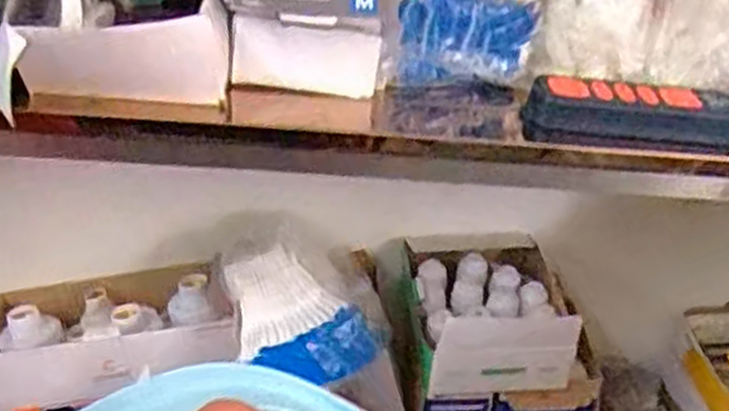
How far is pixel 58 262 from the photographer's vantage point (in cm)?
105.3

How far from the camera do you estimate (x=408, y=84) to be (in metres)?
0.75

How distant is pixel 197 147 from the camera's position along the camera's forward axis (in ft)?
2.22

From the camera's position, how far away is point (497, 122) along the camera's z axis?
0.80 metres

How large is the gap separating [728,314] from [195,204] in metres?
0.70

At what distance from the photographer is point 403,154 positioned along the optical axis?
0.69 metres

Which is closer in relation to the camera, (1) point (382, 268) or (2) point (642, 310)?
(1) point (382, 268)

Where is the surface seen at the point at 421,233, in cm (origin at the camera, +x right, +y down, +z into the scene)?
(7.1, 3.5, 105.2)

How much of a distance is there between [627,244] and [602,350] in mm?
155

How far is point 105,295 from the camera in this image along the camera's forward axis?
1.04m

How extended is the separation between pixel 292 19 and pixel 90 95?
16.9 centimetres

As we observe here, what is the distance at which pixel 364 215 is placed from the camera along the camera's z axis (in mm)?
1027

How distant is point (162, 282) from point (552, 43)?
1.878 feet

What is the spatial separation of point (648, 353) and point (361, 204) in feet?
1.60

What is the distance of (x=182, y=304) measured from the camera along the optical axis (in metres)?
1.02

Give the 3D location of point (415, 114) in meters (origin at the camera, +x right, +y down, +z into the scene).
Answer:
(0.046, -0.082, 0.770)

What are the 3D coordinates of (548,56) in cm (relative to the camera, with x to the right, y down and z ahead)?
(16.7, -13.4, 77.0)

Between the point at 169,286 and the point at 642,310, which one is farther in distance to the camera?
the point at 642,310

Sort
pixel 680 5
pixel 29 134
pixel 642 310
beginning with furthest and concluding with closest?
pixel 642 310
pixel 680 5
pixel 29 134

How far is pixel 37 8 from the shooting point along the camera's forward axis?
2.110 feet

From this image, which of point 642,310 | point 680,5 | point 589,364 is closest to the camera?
point 680,5

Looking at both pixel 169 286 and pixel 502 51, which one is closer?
pixel 502 51

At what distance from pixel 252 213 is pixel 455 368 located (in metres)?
0.30
